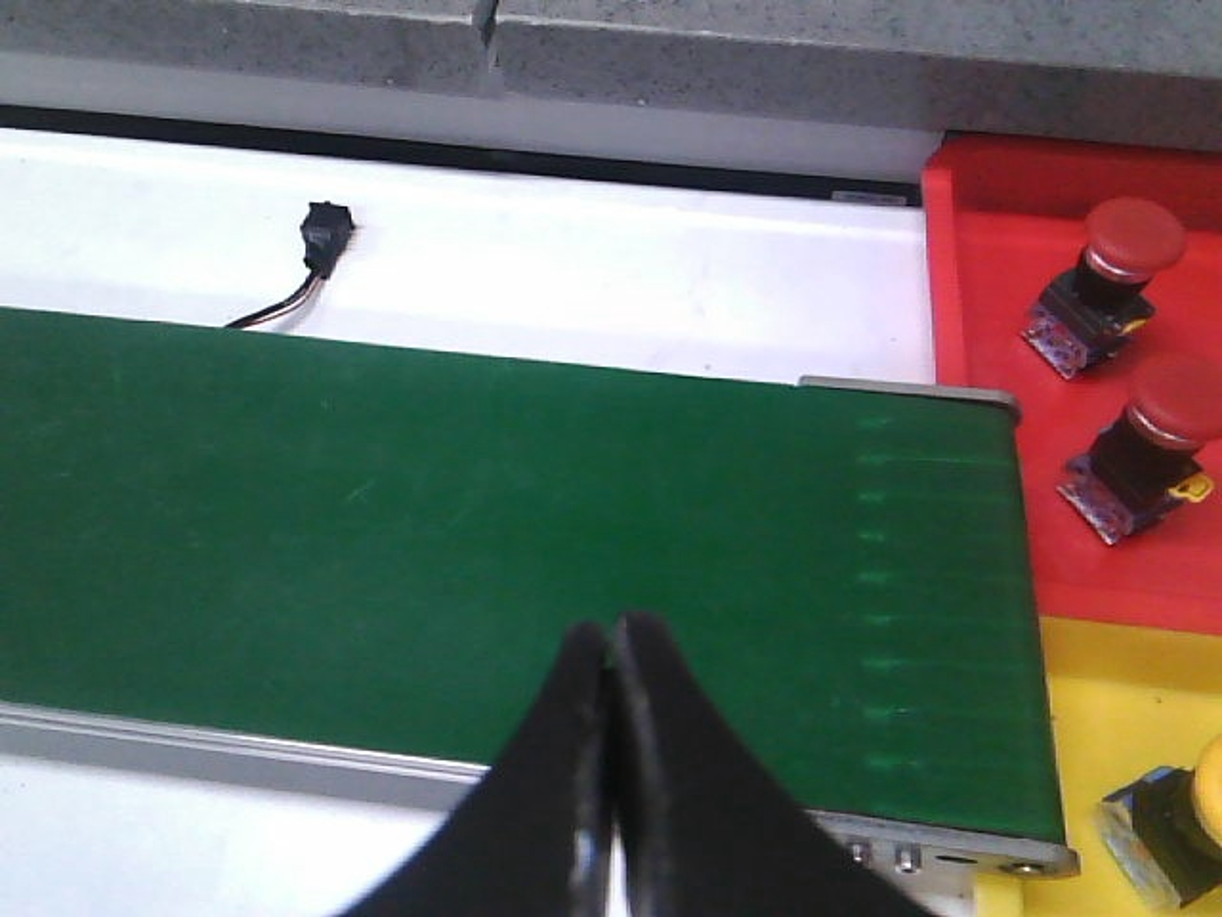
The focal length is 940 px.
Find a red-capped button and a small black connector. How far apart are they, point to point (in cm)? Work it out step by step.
Red-capped button: at (1135, 234), depth ≈ 36.6 cm
Small black connector: at (329, 224), depth ≈ 47.1 cm
Offset across the image ≈ 34.3 cm
Depth offset = 47.1 - 36.6 = 10.5 cm
Distance = √(offset across the image² + depth offset²) = √(34.3² + 10.5²) = 35.9 cm
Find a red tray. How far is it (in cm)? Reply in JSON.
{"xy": [1007, 201], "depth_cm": 46.9}
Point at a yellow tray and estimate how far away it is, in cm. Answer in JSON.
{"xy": [1135, 692], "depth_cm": 34.5}
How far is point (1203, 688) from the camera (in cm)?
34.2
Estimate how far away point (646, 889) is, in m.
0.068
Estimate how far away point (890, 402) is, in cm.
33.8
